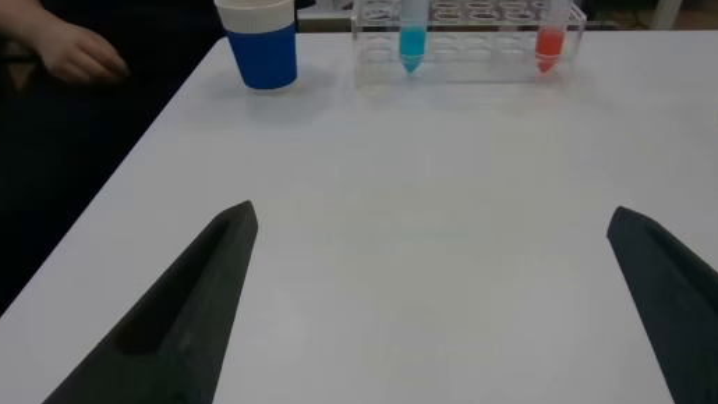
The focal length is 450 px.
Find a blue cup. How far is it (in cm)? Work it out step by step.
Pixel: (257, 13)
Endpoints: (229, 40), (294, 37)
Span in pixels = √((294 - 229)² + (40 - 37)²) = 65 px
True span ≈ 6.4 cm
Distance = focal length × true span / span in pixels = 450 × 6.4 / 65 = 44.3 cm
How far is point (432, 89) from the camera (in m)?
0.492
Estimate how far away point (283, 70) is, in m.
0.473
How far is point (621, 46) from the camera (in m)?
0.580
